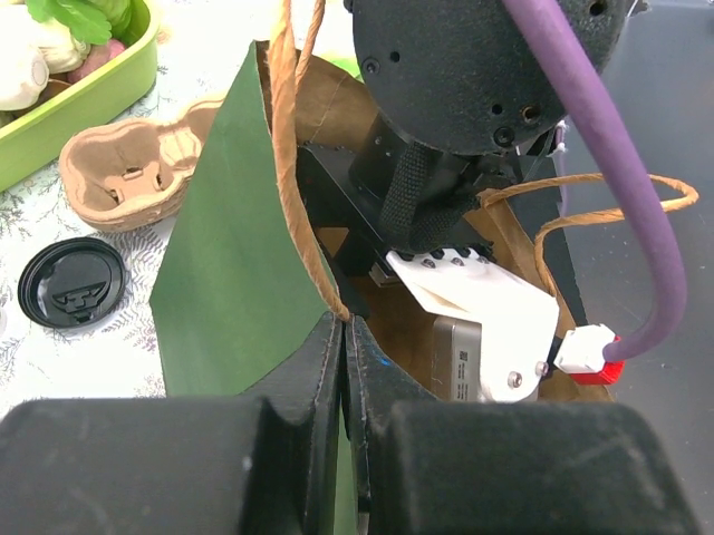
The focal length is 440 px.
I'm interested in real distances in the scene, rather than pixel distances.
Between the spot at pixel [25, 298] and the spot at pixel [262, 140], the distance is 0.355 m.
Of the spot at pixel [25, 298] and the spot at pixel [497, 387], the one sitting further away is the spot at pixel [25, 298].
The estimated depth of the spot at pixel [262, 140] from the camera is 0.167 m.
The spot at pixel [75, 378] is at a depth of 0.385 m.
